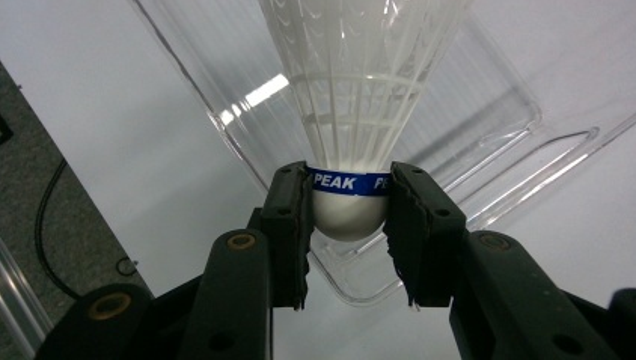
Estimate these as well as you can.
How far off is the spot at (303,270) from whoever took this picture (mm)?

The spot at (303,270) sits about 84 mm away.

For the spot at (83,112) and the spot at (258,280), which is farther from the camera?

That's the spot at (83,112).

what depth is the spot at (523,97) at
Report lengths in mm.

It's 193 mm away.

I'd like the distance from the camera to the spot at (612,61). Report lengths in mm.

195 mm, roughly.

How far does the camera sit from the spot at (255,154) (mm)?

188 mm from the camera.

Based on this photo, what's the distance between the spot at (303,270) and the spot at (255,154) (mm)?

115 mm or so.

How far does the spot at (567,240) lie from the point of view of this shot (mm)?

Somewhere near 189 mm.

